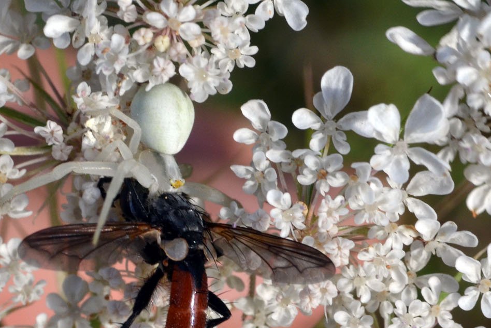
The range from the camera to pixel <344, 275> is 5.9 centimetres.
The white crab spider lies at roughly 5.9 centimetres from the camera.
From the viewpoint of this photo, the fly is 5.8 centimetres away.
Pixel <431, 232> is at a depth of 5.9 centimetres.
Pixel <448, 292> has a depth from the camera of 6.0 centimetres.
In this image, the depth of pixel <116, 158> is roughly 5.9 centimetres.
